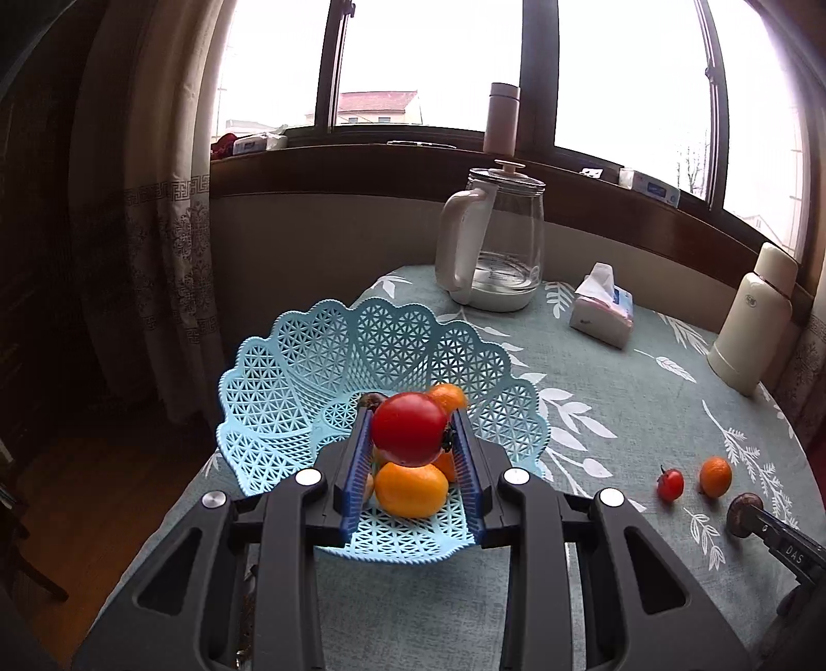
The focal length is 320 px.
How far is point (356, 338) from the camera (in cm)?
27.7
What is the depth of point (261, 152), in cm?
63.6
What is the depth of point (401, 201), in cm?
62.2
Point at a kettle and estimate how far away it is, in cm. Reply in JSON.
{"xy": [489, 248], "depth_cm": 41.8}
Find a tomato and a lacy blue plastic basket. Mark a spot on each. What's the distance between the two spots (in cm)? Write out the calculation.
Tomato: at (408, 425), depth ≈ 10.9 cm
Lacy blue plastic basket: at (290, 392), depth ≈ 23.0 cm
Difference across the image ≈ 9.2 cm
Depth difference = 23.0 - 10.9 = 12.1 cm
Distance = sqrt(difference across the image^2 + depth difference^2) = sqrt(9.2^2 + 12.1^2) = 15.2 cm
